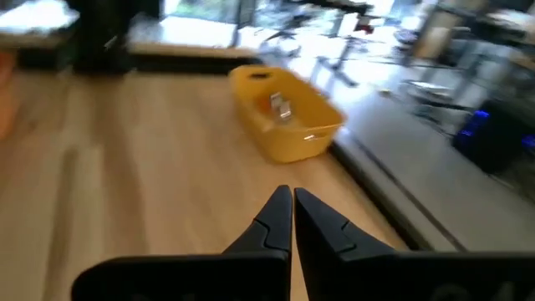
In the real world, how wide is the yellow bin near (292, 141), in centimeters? It's about 21.7 centimeters across.
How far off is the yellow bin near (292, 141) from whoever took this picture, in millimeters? Estimated at 409 millimeters.
